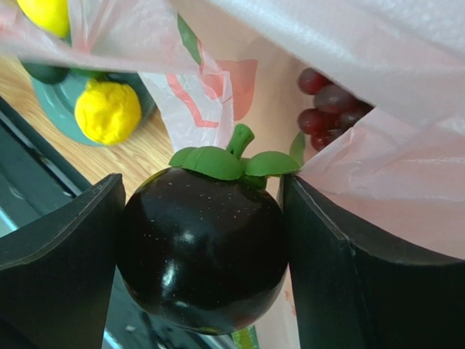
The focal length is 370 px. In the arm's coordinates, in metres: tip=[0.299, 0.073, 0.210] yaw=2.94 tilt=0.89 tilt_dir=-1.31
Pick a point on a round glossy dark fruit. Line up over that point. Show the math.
Round glossy dark fruit: at (201, 250)
Going straight down, the gripper lands at: (200, 183)
Error right in the picture ≈ 0.018 m
Error up in the picture ≈ -0.014 m
Picture right, in the arm's axes = (cos(yaw), sin(yaw)) = (cos(2.94), sin(2.94)) = (-0.980, 0.200)
Picture up, in the arm's axes = (-sin(yaw), cos(yaw)) = (-0.200, -0.980)
Move = error right · picture right + error up · picture up = 0.018 · (-0.980, 0.200) + (-0.014) · (-0.200, -0.980) = (-0.015, 0.017) m
Target = tip + move = (0.299, 0.073) + (-0.015, 0.017) = (0.284, 0.090) m
Length of the move = √((-0.015)² + 0.017²) = 0.023 m
Lined up before moving (within 0.02 m)? 0.023 ≥ 0.02, so no
